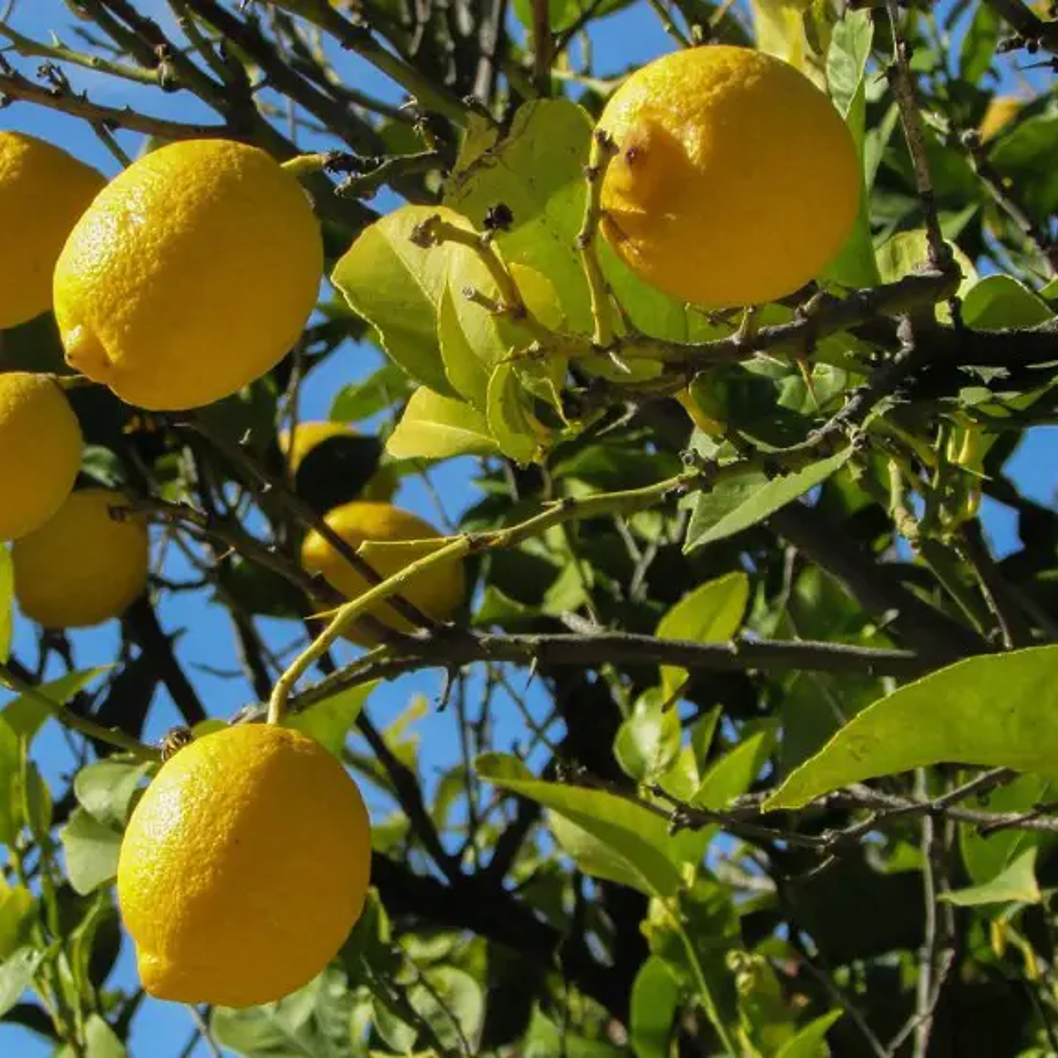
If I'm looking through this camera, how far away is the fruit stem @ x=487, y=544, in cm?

76.1

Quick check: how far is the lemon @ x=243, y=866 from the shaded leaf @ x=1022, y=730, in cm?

20.3

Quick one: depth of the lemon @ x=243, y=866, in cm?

70.7

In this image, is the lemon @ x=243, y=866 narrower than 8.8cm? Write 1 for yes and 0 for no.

1

